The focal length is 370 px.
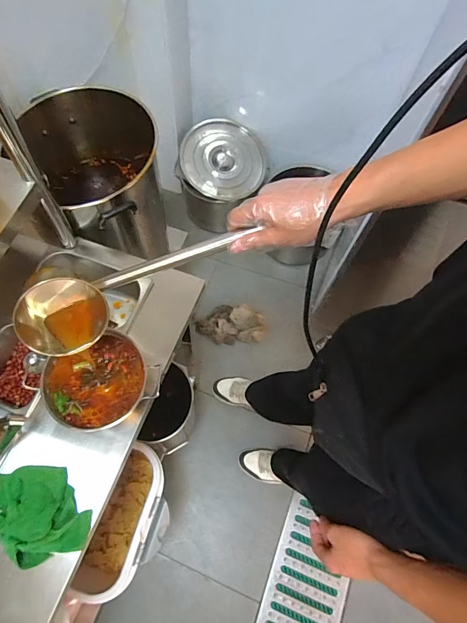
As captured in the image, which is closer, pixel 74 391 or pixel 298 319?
pixel 74 391

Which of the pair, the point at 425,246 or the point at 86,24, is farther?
the point at 425,246

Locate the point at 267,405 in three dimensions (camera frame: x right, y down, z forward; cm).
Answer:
(9.8, 33.1, 126.0)

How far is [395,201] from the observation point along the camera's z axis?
17.76 inches

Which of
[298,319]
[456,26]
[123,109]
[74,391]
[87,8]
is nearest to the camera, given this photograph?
[74,391]

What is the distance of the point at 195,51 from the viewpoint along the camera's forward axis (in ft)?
4.559

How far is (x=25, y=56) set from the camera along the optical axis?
1.072 metres

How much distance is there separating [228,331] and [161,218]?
542 millimetres

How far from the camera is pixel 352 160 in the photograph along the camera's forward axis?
1.565 meters

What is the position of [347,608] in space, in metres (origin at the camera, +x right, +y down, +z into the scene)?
(0.353, 0.965, 1.174)

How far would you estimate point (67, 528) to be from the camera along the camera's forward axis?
0.540m

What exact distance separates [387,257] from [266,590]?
51.54 inches

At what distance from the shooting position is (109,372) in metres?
0.635

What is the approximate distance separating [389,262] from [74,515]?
58.52 inches

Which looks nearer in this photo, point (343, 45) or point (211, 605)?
point (211, 605)

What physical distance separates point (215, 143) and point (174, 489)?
1348 millimetres

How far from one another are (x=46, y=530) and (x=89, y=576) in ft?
1.680

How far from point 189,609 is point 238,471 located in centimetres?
47.0

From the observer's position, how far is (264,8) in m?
1.267

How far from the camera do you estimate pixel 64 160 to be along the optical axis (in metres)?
0.996

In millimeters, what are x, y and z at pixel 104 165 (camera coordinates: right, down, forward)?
(-374, -396, 1042)

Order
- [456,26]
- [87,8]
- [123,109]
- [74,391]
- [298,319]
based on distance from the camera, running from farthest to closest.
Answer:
[298,319]
[456,26]
[87,8]
[123,109]
[74,391]

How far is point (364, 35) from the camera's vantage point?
1.270 metres
